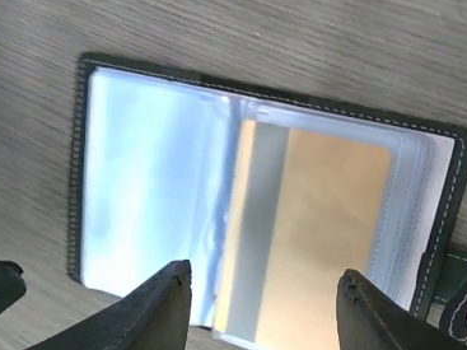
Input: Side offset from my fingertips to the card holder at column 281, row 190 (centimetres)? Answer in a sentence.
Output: Measured left/right from the fingertips, the card holder sits 0.7 centimeters right.
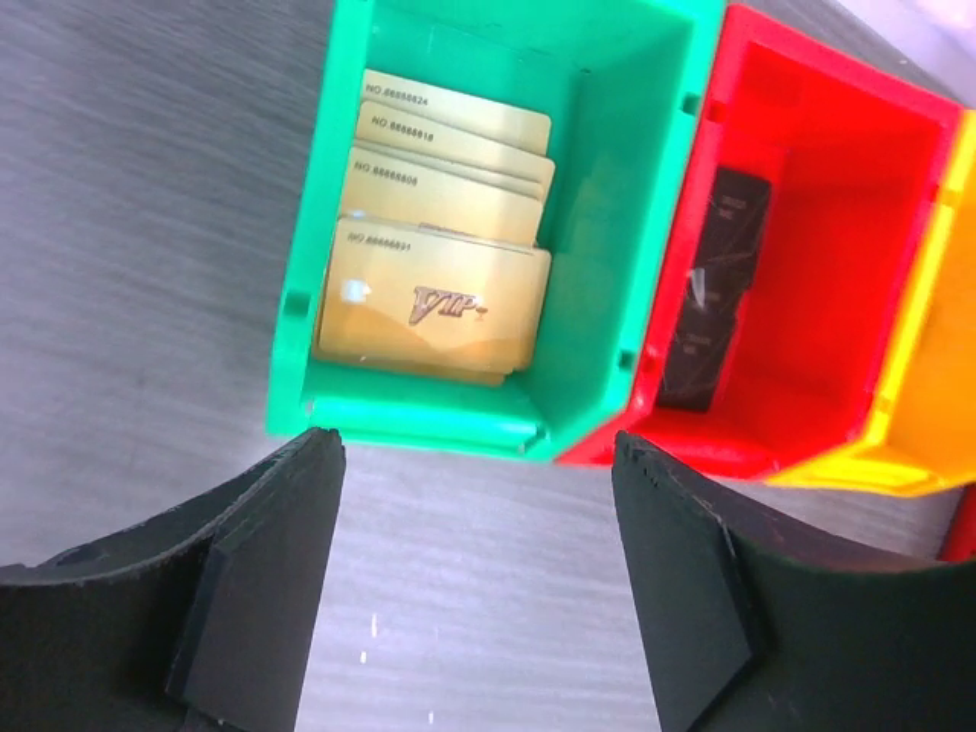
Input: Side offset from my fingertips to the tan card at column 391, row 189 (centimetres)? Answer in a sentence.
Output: Measured left/right from the fingertips, the tan card at column 391, row 189 sits 3.5 centimeters left.
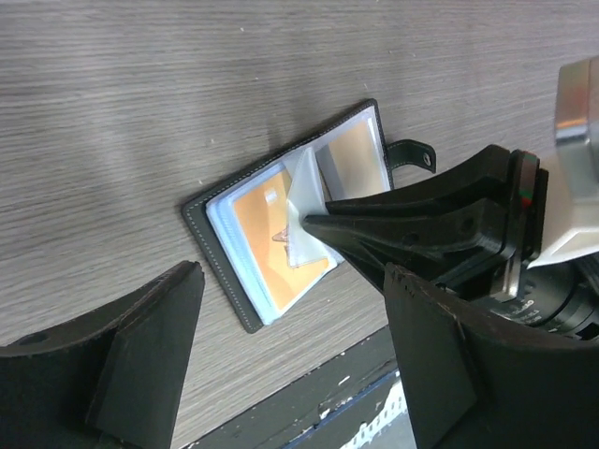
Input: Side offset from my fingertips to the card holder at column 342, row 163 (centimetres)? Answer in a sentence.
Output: Measured left/right from the fingertips, the card holder sits 3.3 centimeters right.
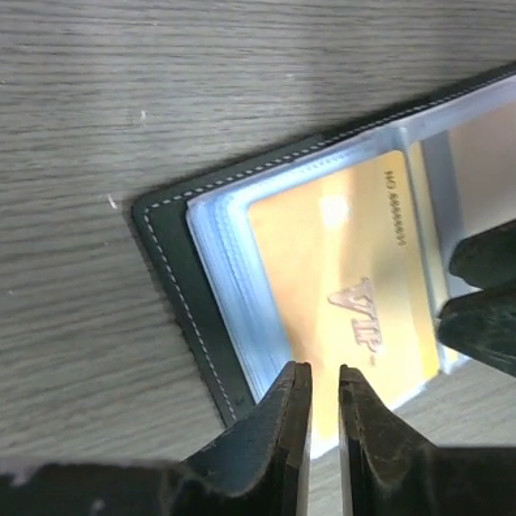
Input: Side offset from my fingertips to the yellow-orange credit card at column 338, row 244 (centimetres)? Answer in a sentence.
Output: Measured left/right from the fingertips, the yellow-orange credit card sits 0.5 centimeters right.
